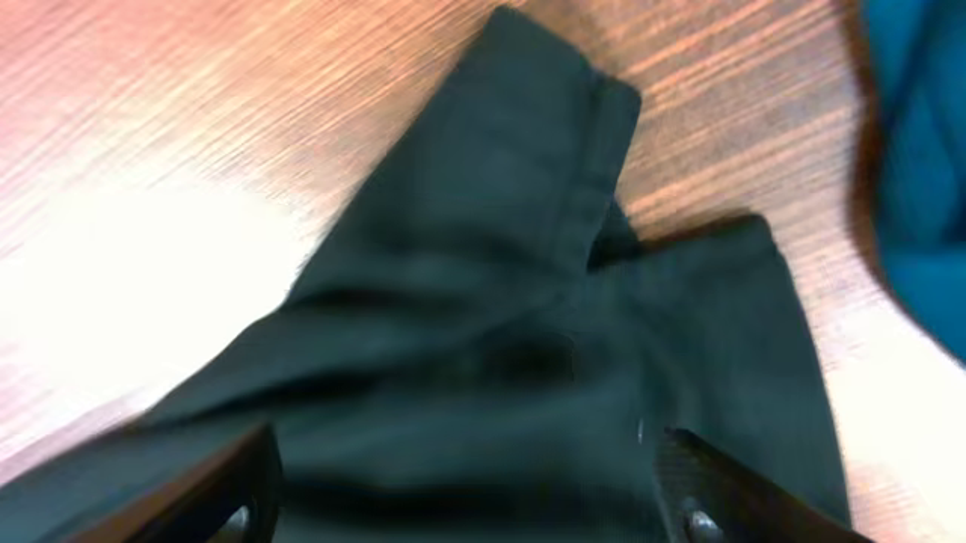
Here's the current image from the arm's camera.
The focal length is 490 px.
Which way and how far, horizontally and vertically, to line the fingers up with the cloth @ x=916, y=36?
Options: left: 0.086 metres; down: 0.073 metres | left: 0.086 metres; up: 0.073 metres | right: 0.086 metres; up: 0.073 metres | right: 0.086 metres; down: 0.073 metres
=> right: 0.086 metres; up: 0.073 metres
